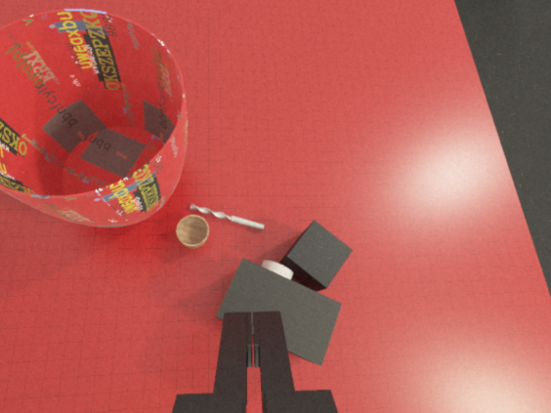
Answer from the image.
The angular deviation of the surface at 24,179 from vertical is 10°.
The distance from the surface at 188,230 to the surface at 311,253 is 0.129 metres.
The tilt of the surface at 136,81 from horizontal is 82°.
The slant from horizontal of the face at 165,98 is 82°.
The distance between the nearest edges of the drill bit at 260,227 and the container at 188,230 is 0.011 metres.
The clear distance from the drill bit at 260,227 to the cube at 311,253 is 0.034 metres.
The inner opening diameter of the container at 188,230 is 0.030 metres.
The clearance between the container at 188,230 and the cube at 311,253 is 0.077 metres.
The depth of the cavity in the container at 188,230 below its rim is 0.016 metres.
